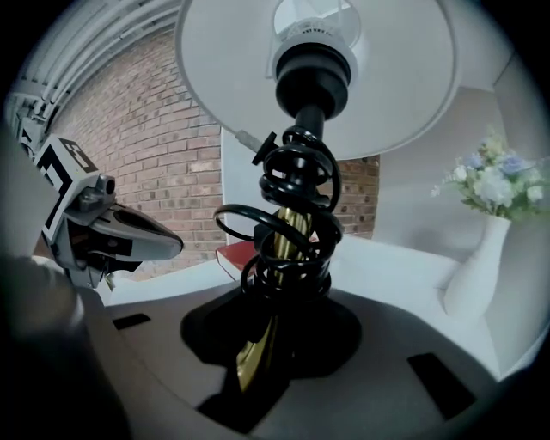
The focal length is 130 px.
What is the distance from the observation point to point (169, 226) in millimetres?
590

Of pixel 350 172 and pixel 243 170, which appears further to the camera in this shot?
pixel 350 172

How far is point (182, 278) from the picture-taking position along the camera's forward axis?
0.274 m

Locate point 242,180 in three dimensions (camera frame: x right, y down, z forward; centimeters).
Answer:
(-10.3, -11.3, 38.7)

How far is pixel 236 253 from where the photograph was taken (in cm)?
31.9

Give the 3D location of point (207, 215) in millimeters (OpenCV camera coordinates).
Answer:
(-340, -11, 602)

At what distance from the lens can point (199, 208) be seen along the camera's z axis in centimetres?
59.1

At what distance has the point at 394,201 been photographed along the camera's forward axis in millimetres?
566

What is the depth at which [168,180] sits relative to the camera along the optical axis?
540 mm

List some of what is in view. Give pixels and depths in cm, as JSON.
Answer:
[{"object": "brass stem", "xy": [284, 244], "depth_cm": 8.0}]

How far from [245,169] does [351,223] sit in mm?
642

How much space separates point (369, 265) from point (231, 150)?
1.646 feet

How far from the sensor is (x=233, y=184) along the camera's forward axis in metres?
0.367

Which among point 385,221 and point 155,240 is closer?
point 155,240

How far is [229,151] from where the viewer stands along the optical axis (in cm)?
34.0

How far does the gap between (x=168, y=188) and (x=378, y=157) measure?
119.1 cm

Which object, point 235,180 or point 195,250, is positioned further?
point 195,250

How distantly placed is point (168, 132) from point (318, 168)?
817mm
